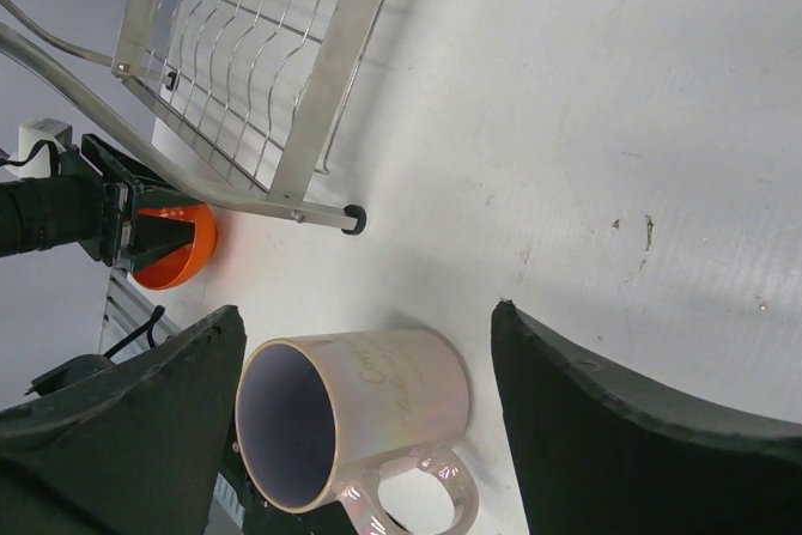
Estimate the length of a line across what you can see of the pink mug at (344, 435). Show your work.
Physical span ≈ 13.2 cm
Edge pixels: (238, 440), (464, 430)
Apparent span = √((464 − 238)² + (440 − 430)²) = 226 px
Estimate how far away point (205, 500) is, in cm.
11.4
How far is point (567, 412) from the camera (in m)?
0.092
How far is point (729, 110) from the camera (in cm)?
23.9
